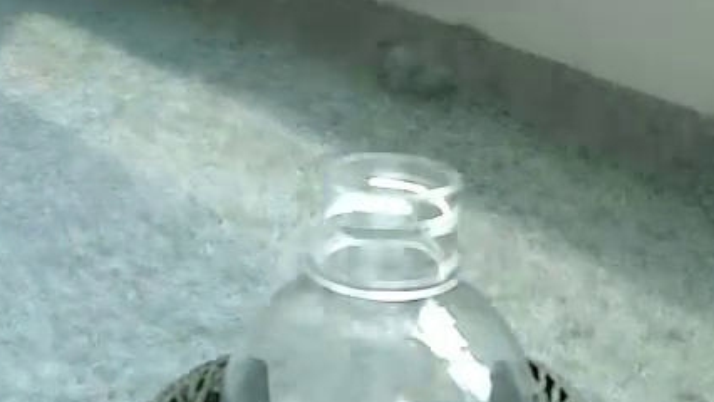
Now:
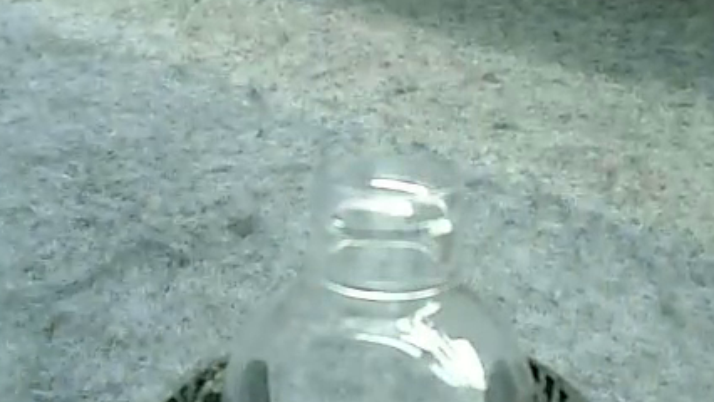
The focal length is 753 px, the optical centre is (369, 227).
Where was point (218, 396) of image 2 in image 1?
on the gripper
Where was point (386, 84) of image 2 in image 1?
[560, 316]
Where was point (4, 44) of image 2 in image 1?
[191, 201]
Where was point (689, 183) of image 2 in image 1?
out of view
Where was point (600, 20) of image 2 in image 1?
out of view
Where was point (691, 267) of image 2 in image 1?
out of view
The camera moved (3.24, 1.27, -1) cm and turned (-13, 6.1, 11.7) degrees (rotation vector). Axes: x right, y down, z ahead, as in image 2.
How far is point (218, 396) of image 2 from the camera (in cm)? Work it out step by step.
Same point in image 1: it moves with the camera, so can't triangulate
Depth ≈ 11.7 cm
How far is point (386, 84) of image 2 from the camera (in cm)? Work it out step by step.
Same point in image 1: (560, 316)
Lens distortion: small
Corrected for the turn = (560, 316) rotated by (13, -6.1, -11.7) degrees = (474, 113)
Disparity in x = 474 - 386 = 88 px
Pixels from centre = 474 - 369 = 105 px
Depth = (focal length * move right - pixels from centre * move ahead) / disparity = (753 * 3.24 - 105 * (-1)) / 88 = (2439.72 - (-105)) / 88 = 2544.72 / 88 = 28.9 cm
